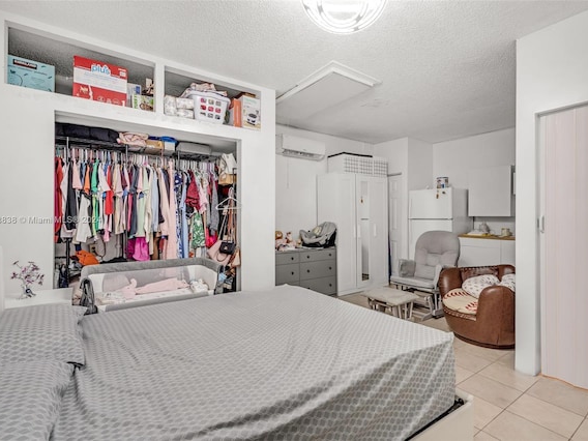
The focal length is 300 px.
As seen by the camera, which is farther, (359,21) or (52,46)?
(52,46)

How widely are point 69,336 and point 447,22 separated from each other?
2.91 m

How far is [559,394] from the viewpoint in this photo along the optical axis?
204cm

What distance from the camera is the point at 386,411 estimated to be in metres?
1.12

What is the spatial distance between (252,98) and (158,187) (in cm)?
133

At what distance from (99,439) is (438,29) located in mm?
2912

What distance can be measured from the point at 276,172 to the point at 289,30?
243 centimetres

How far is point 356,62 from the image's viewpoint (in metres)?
2.70

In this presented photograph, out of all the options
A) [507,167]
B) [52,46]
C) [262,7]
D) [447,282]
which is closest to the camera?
[262,7]

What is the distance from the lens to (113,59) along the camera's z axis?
2.71 m

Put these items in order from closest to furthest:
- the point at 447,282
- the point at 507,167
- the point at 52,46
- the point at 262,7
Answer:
the point at 262,7, the point at 52,46, the point at 447,282, the point at 507,167

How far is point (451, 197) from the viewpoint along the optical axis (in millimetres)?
4681

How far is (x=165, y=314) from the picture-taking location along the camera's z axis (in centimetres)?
185

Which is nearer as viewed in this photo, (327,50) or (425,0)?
(425,0)

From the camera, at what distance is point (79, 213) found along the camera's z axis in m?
2.66

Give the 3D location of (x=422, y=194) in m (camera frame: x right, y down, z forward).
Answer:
(2.19, -0.45, 5.05)

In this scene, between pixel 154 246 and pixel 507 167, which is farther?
pixel 507 167

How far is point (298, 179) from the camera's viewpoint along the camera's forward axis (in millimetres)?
4820

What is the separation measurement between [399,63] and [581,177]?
167cm

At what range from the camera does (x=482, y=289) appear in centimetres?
295

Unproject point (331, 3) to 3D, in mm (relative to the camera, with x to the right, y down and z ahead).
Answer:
(203, -1152, 1595)

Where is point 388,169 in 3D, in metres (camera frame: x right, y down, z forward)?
(1.76, -0.95, 5.53)

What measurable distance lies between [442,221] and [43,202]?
16.2 ft
